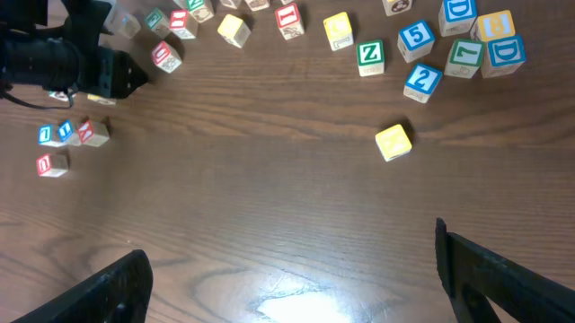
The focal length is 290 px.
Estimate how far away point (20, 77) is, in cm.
31.1
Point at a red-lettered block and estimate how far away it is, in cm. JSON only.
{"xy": [288, 17], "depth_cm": 38.4}
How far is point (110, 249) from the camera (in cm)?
45.7
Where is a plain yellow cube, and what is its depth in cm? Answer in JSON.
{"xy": [393, 144], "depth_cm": 32.3}
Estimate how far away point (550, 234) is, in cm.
29.3
